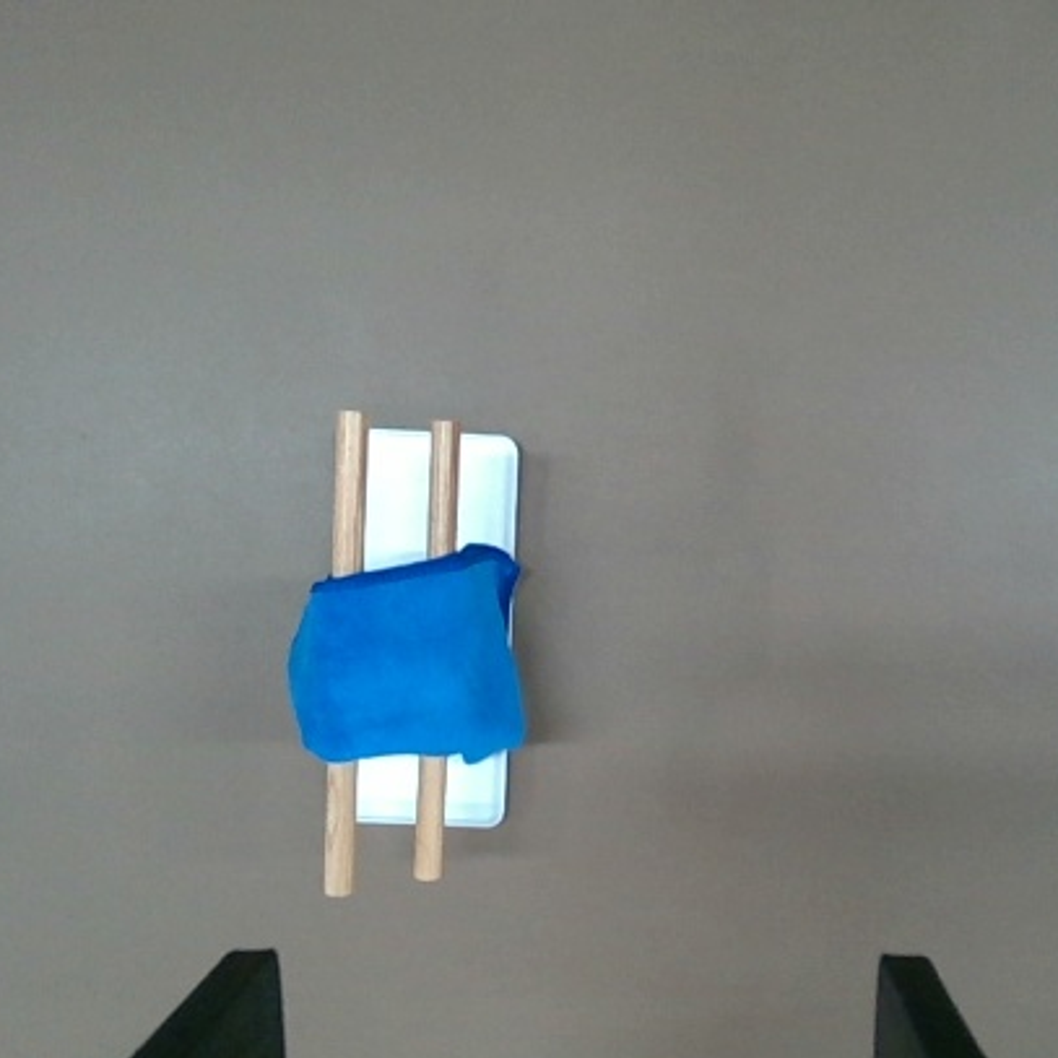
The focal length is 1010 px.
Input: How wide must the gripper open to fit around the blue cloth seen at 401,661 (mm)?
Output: 112
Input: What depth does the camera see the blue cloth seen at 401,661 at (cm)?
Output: 49.7
